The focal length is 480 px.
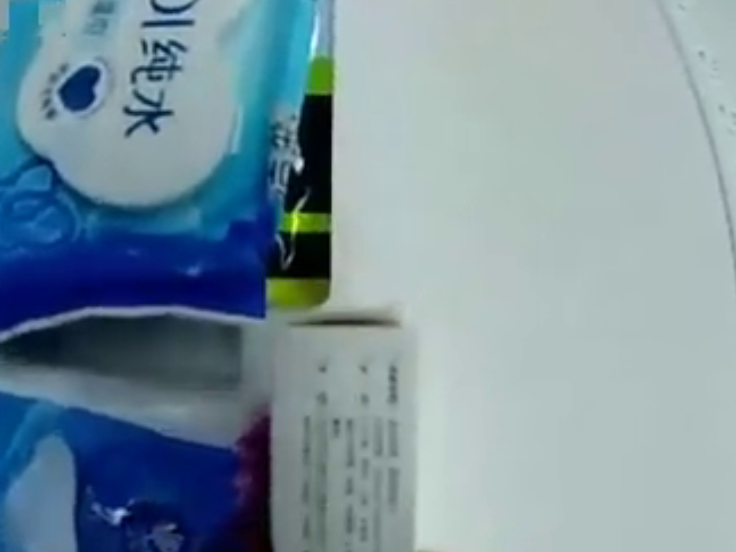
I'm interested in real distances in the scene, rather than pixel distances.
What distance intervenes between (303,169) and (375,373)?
83 millimetres

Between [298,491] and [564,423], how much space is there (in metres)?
0.12

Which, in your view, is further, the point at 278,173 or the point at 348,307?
the point at 348,307

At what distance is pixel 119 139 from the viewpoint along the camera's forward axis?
0.379 feet

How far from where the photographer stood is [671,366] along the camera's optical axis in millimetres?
177

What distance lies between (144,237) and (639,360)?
185mm

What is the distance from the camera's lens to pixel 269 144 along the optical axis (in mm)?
123

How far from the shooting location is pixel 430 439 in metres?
0.15

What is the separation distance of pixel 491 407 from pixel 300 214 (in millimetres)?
90

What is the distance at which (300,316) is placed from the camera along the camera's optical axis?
14.6cm

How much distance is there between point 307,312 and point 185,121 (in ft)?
0.22

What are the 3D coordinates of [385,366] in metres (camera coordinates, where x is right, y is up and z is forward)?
(0.004, -0.019, 0.096)

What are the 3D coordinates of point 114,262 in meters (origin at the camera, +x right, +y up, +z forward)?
(-0.064, 0.005, 0.109)

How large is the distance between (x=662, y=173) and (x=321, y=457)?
0.20m

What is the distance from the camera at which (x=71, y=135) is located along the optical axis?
0.371 ft

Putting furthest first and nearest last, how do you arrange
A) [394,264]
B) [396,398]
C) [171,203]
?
[394,264] > [171,203] > [396,398]

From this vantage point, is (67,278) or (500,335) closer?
(67,278)

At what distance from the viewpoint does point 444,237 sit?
0.17m

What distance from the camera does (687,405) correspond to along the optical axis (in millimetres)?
176

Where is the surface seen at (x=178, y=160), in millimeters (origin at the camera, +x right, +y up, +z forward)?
(-50, 32, 118)

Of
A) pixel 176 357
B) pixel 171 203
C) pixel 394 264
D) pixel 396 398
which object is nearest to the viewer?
pixel 396 398

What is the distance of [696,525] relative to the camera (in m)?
0.17

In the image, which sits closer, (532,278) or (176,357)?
(176,357)
